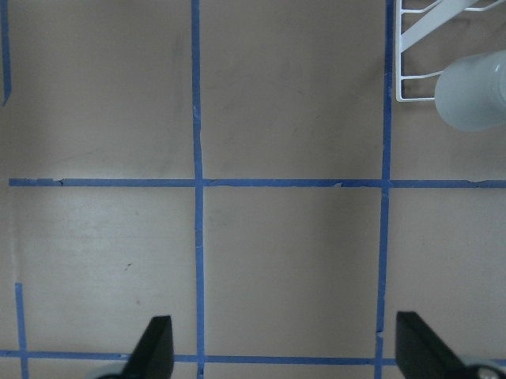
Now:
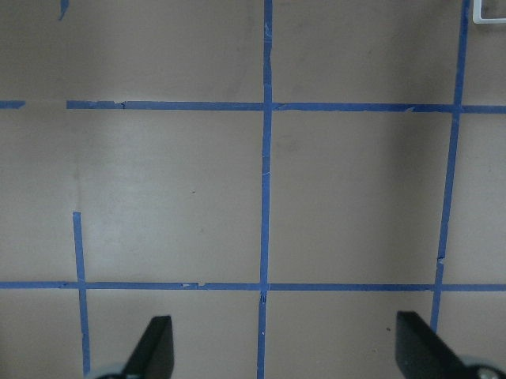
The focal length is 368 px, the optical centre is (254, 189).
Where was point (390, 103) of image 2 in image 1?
[318, 178]
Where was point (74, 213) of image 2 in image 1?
[16, 284]
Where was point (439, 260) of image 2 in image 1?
[377, 334]
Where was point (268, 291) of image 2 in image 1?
[205, 363]
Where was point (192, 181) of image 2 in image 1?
[127, 255]
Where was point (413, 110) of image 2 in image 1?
[341, 185]
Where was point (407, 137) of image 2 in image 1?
[337, 212]
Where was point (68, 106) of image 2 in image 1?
[10, 184]
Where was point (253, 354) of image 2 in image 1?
out of view
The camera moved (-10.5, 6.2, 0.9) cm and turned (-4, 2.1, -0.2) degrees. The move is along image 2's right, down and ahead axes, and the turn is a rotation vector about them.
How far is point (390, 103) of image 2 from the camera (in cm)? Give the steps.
In image 1: (318, 178)
Lens distortion: small
Corrected for the turn = (318, 178) rotated by (4, -2.1, 0.2) degrees = (305, 153)
Shift in x = 305 - 390 = -85 px
Pixels from centre = 305 - 254 = 51 px
Depth = (focal length · move right - pixels from centre · move ahead) / shift = (368 · (-10.5) - 51 · 0.9) / (-85) = (-3864 - 45.9) / (-85) = -3909.9 / (-85) = 46.0 cm
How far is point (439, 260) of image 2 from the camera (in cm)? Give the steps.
In image 1: (377, 334)
Lens distortion: small
Corrected for the turn = (377, 334) rotated by (4, -2.1, 0.2) degrees = (359, 304)
Shift in x = 359 - 439 = -80 px
Pixels from centre = 359 - 254 = 105 px
Depth = (focal length · move right - pixels from centre · move ahead) / shift = (368 · (-10.5) - 105 · 0.9) / (-80) = (-3864 - 94.5) / (-80) = -3958.5 / (-80) = 49.5 cm
